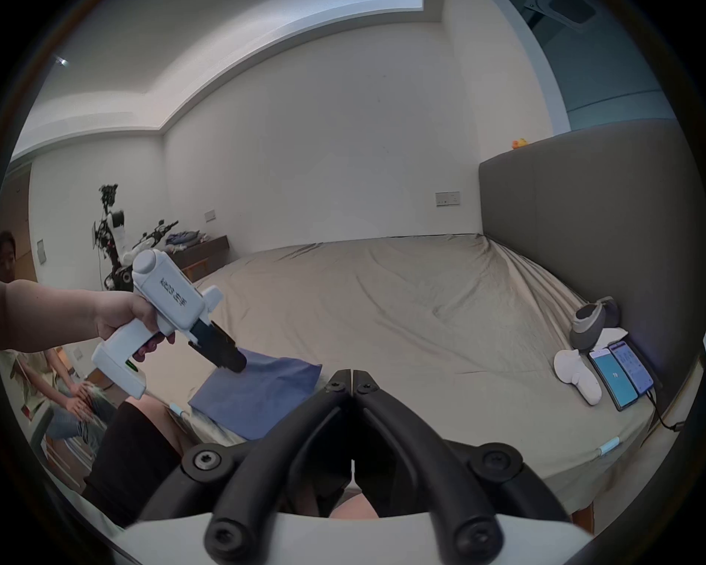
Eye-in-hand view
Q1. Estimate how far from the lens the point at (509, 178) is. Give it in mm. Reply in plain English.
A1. The camera sees the point at (509, 178) at a depth of 750 mm.

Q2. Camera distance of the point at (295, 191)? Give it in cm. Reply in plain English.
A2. In camera coordinates, the point at (295, 191) has a depth of 151.9 cm.

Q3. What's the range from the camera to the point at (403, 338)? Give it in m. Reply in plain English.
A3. The point at (403, 338) has a depth from the camera of 0.441 m.

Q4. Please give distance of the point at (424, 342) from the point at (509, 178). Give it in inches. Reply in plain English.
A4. The real-world distance between the point at (424, 342) and the point at (509, 178) is approximately 36.6 in.

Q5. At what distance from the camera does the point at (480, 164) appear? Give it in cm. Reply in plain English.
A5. The distance from the camera to the point at (480, 164) is 109.3 cm.

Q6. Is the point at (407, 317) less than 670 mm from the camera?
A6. yes

